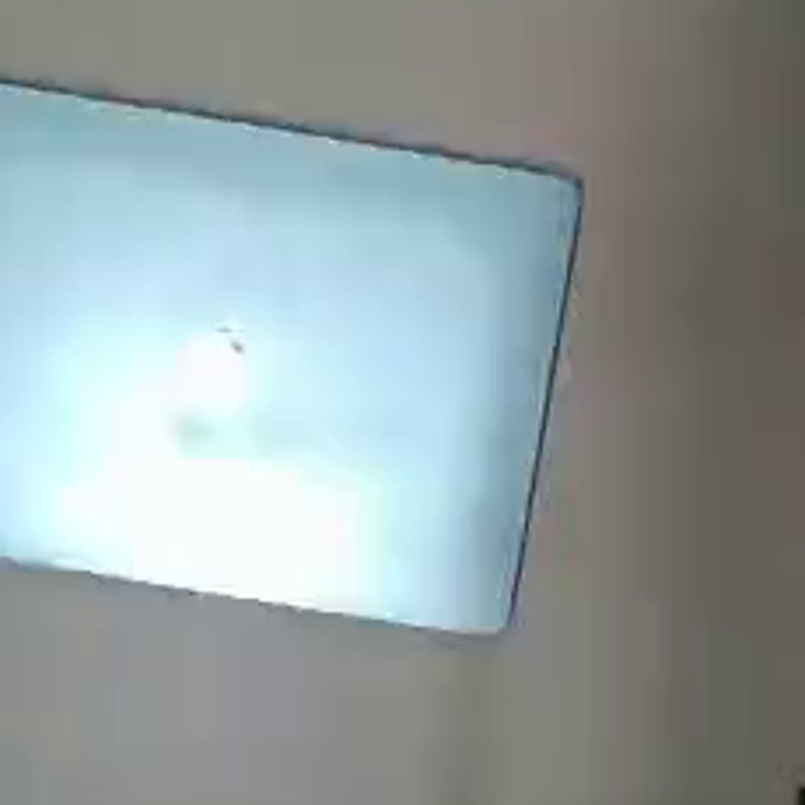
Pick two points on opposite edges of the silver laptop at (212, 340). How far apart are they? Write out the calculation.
Actual size ≈ 21.5 cm
Edge pixels: (172, 587), (249, 124)
Apparent size = √((249 - 172)² + (587 - 124)²) = 469 px
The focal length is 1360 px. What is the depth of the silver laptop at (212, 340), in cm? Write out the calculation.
Distance = focal length · actual size / apparent size = 1360 · 21.5 / 469 = 62.3 cm
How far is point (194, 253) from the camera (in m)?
0.618
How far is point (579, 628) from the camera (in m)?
0.633
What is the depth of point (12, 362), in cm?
62.0
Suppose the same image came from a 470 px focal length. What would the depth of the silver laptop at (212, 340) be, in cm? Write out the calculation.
Distance = focal length · actual size / apparent size = 470 · 21.5 / 469 = 21.5 cm
